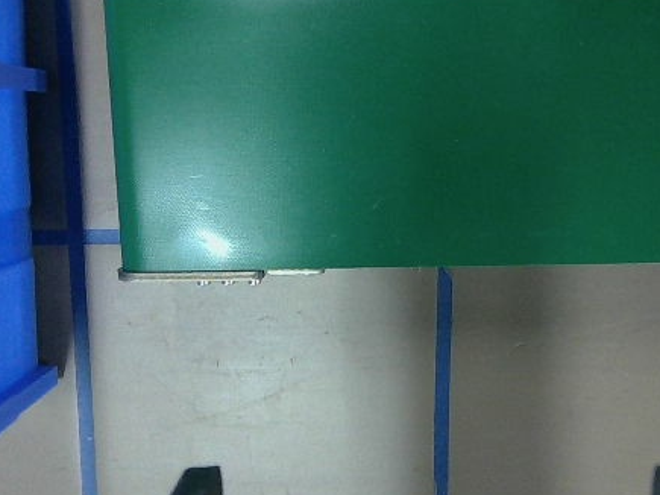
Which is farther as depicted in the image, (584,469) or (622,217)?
(584,469)

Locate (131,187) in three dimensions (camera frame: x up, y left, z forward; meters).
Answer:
(0.033, 0.107, 0.392)

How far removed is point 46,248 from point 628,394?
398mm

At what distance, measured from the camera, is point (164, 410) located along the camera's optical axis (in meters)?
0.487

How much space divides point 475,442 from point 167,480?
212mm

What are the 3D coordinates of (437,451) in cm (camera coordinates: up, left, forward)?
(-14.0, -7.4, 48.1)

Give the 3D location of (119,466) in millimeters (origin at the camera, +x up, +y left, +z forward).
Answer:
(-149, 142, 496)

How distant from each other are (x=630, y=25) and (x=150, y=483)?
41.9cm

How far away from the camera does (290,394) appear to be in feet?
1.574

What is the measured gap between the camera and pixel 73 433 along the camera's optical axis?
0.493m

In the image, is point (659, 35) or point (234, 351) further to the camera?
point (234, 351)

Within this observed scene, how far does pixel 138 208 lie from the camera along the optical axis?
393 millimetres

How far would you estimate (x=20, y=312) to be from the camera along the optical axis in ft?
1.486

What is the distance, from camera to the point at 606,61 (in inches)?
14.35

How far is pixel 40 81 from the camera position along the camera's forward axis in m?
0.440

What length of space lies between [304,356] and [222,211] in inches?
5.17

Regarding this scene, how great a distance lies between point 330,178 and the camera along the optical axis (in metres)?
0.385

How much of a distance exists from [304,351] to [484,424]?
0.133m

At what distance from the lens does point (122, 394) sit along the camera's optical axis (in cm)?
48.7

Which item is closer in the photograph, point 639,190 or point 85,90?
point 639,190

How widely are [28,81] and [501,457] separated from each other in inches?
15.13
